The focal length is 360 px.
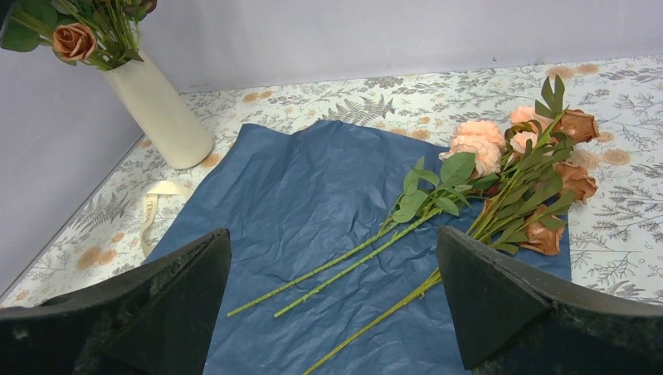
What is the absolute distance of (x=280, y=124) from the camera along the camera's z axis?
0.71 m

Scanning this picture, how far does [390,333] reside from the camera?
380 mm

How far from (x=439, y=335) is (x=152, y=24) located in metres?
0.87

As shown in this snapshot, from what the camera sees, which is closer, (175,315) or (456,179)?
(175,315)

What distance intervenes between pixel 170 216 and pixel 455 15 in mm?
604

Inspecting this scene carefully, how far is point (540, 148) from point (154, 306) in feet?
1.39

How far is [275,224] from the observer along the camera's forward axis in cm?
51.7

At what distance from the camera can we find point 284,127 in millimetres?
706

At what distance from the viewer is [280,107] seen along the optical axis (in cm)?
75.5

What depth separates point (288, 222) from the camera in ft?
1.67

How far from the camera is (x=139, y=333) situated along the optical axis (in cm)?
8.0

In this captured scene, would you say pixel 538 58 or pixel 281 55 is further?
pixel 281 55

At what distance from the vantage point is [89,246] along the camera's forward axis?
0.63 meters

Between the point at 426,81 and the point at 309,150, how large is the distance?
0.28 m

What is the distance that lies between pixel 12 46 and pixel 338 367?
0.55m

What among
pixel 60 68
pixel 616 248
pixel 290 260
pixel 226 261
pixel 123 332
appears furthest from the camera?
pixel 60 68

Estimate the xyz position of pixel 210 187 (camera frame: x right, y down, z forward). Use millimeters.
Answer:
(-203, 1, 603)

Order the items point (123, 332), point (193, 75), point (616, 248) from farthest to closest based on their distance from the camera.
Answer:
point (193, 75), point (616, 248), point (123, 332)

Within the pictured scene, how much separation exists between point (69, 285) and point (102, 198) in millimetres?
200

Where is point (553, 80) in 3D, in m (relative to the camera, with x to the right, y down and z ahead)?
(0.364, -0.176, 0.581)

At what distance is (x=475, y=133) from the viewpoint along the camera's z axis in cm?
47.1

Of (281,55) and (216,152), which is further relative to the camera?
(281,55)

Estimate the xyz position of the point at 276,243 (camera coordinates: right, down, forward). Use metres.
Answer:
(-0.077, 0.079, 0.504)
